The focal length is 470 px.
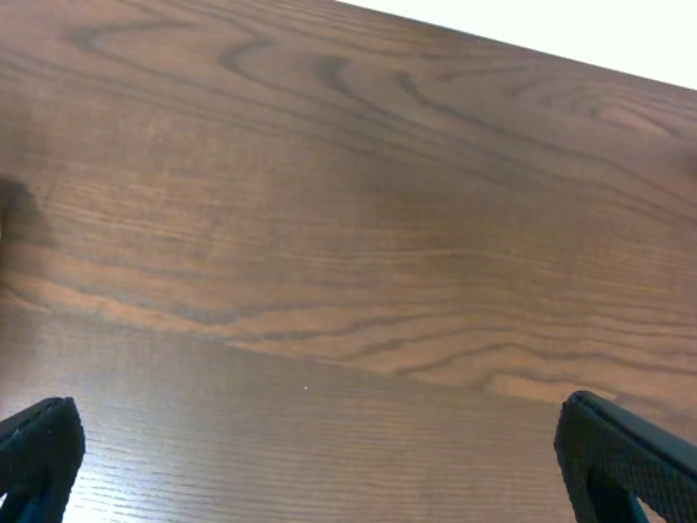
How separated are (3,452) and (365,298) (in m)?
0.347

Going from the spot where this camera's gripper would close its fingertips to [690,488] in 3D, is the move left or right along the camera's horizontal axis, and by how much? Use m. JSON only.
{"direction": "right", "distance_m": 0.054}

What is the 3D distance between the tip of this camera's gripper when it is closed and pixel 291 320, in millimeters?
300

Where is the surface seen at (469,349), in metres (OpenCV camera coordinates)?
(0.104, 0.076, 0.418)

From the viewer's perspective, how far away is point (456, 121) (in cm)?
46.7

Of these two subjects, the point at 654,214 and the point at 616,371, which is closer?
the point at 616,371

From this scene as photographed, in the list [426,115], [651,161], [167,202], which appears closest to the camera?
[167,202]

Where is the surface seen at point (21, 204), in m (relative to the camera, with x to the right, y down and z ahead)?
(-0.271, -0.048, 0.365)

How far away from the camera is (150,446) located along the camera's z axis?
1.141 ft

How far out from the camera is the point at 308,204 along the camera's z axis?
41.7 cm

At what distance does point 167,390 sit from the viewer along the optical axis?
1.179 ft

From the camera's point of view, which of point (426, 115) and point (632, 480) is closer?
point (632, 480)

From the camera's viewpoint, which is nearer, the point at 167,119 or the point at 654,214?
the point at 167,119

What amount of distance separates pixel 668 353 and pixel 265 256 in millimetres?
381

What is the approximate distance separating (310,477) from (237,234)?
0.205 m

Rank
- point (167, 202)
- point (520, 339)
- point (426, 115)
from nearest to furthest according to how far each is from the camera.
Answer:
point (167, 202), point (520, 339), point (426, 115)

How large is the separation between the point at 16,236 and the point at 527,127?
0.476m

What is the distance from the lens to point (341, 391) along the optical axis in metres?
0.388

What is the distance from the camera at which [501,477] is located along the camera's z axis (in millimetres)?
400

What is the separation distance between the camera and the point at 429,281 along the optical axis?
425 mm

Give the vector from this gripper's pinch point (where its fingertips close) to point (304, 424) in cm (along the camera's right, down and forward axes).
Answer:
(-2.7, 9.6, 28.1)

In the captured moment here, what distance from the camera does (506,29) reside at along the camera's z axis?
0.484 meters

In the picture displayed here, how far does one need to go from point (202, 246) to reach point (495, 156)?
28.9cm

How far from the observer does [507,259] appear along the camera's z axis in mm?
445

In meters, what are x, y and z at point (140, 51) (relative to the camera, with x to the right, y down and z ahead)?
(-0.191, -0.193, 0.414)

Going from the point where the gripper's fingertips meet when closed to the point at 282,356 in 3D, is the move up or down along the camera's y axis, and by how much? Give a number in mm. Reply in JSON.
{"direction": "down", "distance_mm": 43}

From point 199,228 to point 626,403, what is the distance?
0.405 metres
